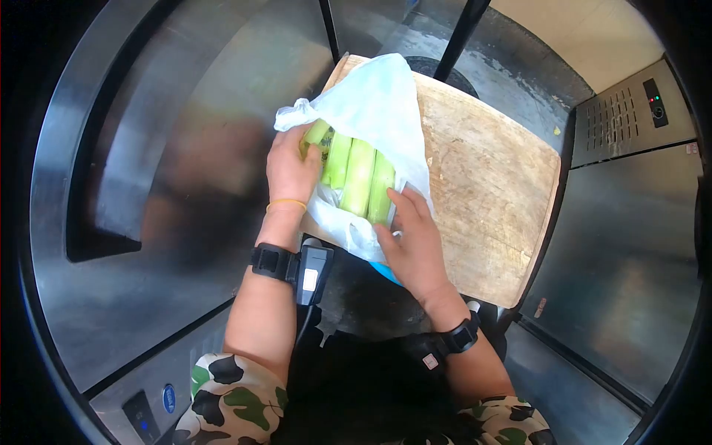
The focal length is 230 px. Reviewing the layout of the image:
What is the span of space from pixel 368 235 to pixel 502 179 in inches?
10.13

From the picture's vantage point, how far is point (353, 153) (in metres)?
0.317

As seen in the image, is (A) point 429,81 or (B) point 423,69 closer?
(A) point 429,81

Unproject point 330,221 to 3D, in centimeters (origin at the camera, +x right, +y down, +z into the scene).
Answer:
(-4.8, -0.9, 30.7)

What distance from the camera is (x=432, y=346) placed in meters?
0.240

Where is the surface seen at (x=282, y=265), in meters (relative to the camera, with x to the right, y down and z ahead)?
(-0.092, 0.041, 0.239)

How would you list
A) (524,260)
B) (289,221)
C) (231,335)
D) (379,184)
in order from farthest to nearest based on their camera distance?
(524,260) > (379,184) > (289,221) > (231,335)

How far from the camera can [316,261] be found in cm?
24.3

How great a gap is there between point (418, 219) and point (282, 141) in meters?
0.197

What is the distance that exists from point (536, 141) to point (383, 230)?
0.360 m

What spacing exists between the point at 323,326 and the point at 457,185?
2.075 feet

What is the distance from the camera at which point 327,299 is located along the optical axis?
27.75 inches

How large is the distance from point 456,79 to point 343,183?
683 mm

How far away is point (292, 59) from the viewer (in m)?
0.315

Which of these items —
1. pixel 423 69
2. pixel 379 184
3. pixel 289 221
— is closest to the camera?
pixel 289 221

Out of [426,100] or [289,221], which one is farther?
[426,100]

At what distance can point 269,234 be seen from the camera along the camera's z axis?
0.783ft

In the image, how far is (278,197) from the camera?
10.17 inches

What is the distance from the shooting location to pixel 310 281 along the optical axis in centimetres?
24.0

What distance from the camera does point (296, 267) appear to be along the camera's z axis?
0.805 feet

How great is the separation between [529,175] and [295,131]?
40.5cm

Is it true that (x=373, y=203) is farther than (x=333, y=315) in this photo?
No

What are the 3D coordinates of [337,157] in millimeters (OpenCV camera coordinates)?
(-41, -103, 319)
